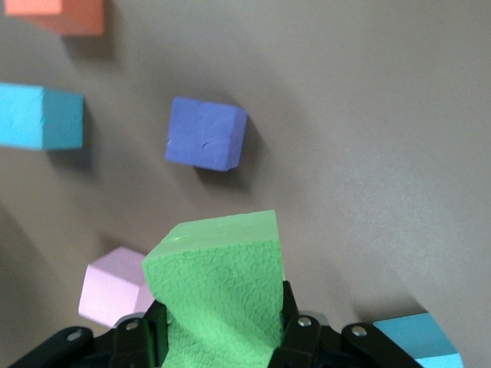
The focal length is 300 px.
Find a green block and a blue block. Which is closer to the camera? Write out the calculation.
Green block: pixel (215, 270), depth ≈ 13.1 cm
Blue block: pixel (207, 130), depth ≈ 27.0 cm
Compare the depths: 13.1 < 27.0
Closer to the camera: green block
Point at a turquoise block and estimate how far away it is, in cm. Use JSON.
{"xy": [418, 333], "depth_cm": 28.2}
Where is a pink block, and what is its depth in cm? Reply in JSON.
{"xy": [115, 290], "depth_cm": 31.2}
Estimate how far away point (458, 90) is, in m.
0.278
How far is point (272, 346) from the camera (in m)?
0.131
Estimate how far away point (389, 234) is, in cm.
30.7
